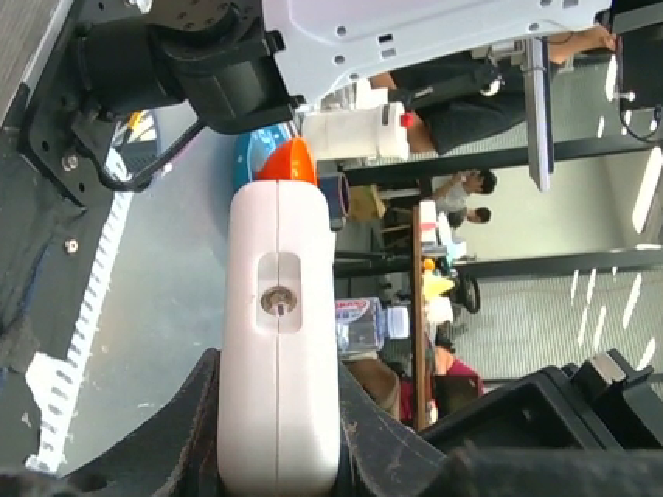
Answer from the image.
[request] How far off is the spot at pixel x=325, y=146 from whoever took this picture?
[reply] ~0.986 m
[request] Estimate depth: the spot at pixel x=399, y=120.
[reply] ~0.969 m
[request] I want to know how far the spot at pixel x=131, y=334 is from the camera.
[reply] ~0.452 m
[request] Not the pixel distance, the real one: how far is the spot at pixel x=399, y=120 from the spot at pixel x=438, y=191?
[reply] ~3.314 m
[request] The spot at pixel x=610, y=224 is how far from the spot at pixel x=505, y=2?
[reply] ~4.263 m
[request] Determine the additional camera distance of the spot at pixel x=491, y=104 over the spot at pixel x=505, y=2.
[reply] ~1.255 m
